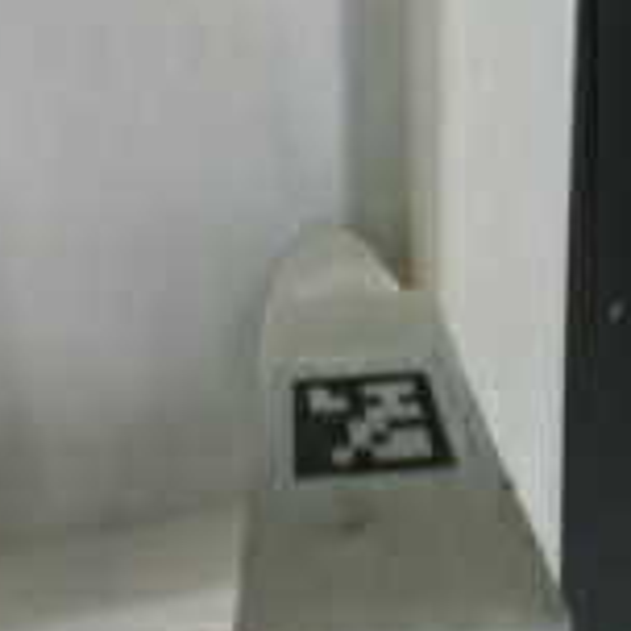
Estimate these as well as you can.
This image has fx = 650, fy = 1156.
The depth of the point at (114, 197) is 14.6 centimetres.
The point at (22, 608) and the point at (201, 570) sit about 3.5 centimetres from each other.
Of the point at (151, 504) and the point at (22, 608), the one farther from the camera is the point at (151, 504).
